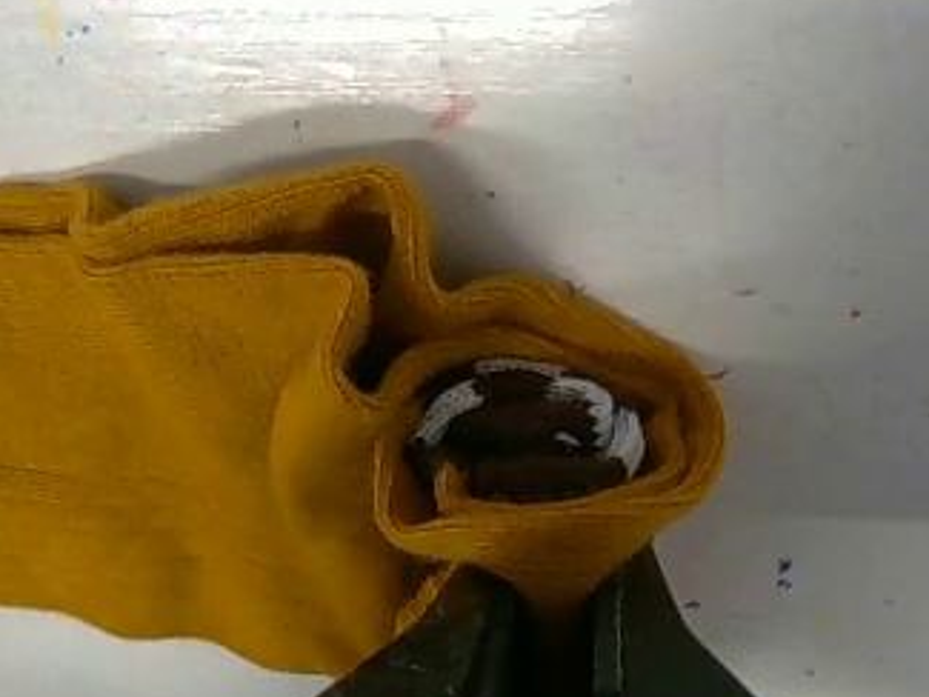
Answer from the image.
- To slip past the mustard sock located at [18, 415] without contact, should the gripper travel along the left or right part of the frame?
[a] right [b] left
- a
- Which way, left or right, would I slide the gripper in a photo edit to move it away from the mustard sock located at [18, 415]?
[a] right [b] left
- a
